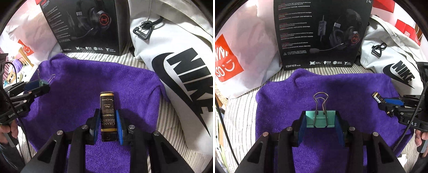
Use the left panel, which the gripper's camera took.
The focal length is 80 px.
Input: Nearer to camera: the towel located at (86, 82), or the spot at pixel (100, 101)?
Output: spot at pixel (100, 101)
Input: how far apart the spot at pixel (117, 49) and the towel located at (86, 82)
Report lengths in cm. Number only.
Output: 10.8
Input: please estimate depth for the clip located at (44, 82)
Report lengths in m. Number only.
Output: 0.144
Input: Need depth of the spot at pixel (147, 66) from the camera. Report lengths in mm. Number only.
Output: 132
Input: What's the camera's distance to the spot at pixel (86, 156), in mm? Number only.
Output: 99
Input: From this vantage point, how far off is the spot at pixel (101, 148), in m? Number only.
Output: 0.105
